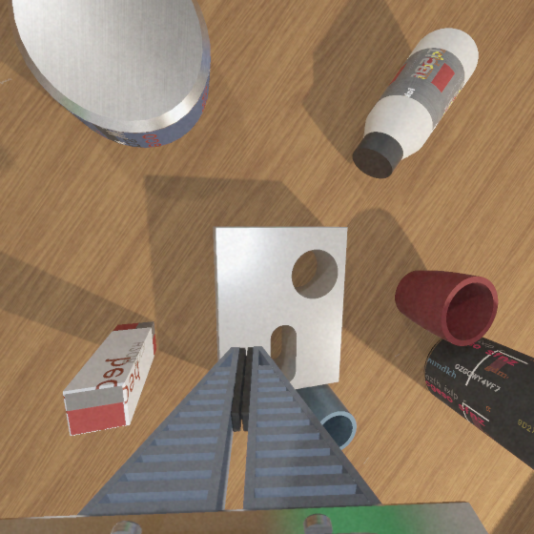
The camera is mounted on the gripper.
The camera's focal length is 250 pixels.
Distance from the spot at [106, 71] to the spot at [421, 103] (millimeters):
172 millimeters
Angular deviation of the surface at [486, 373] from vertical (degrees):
0 degrees
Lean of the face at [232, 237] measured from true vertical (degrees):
90 degrees
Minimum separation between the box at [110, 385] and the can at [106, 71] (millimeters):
113 millimeters
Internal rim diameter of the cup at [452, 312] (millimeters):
44 millimeters
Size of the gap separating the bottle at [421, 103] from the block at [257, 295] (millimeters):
48 millimeters
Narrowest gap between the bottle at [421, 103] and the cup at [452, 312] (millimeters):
86 millimeters
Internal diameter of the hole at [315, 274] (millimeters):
33 millimeters
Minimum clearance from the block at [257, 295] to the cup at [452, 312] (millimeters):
67 millimeters
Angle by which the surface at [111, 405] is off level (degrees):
0 degrees
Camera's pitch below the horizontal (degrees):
72 degrees
